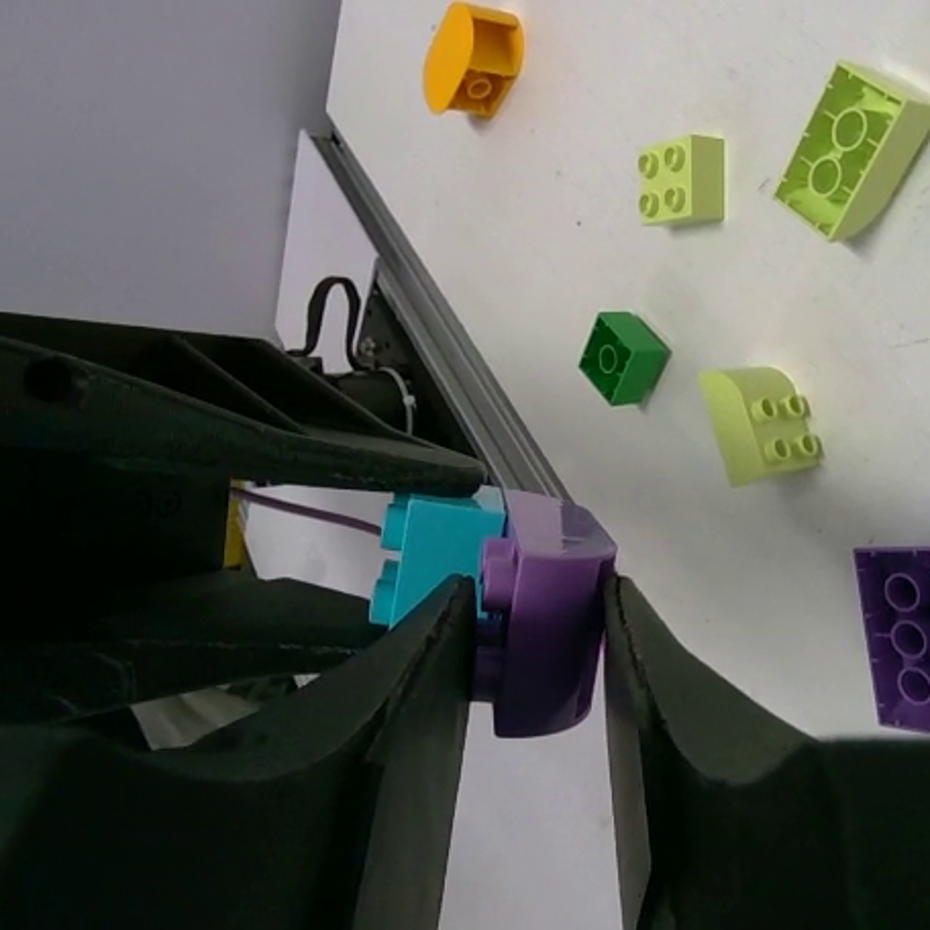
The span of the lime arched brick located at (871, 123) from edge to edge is 36 mm.
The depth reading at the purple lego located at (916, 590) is 261 mm.
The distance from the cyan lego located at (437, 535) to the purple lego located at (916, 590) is 175 mm.
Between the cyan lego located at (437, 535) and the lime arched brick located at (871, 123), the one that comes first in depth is the cyan lego.
